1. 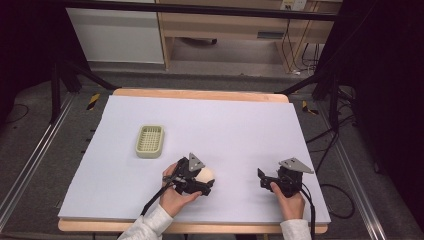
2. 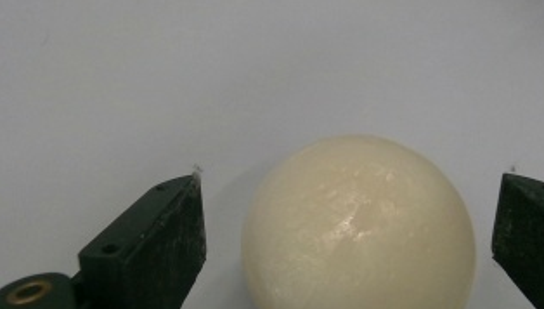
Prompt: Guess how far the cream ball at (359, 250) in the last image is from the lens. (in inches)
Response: 3.9

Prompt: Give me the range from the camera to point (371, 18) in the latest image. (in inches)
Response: 7.6

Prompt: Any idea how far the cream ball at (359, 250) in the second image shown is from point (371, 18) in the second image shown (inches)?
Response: 5.4

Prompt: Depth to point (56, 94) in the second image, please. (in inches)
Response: 7.2

